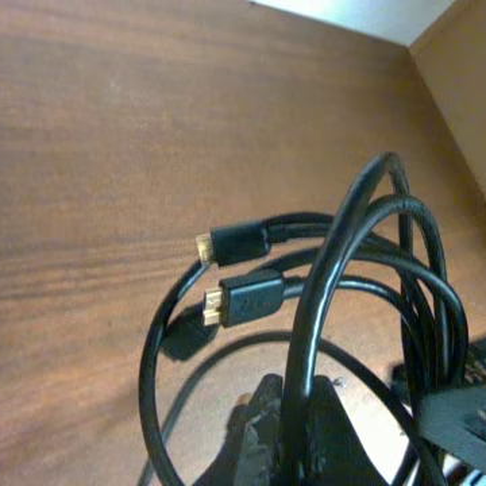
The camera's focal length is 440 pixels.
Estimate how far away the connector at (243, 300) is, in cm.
14.3
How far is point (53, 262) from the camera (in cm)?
36.6
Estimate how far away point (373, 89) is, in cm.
81.4
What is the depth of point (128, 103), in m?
0.475
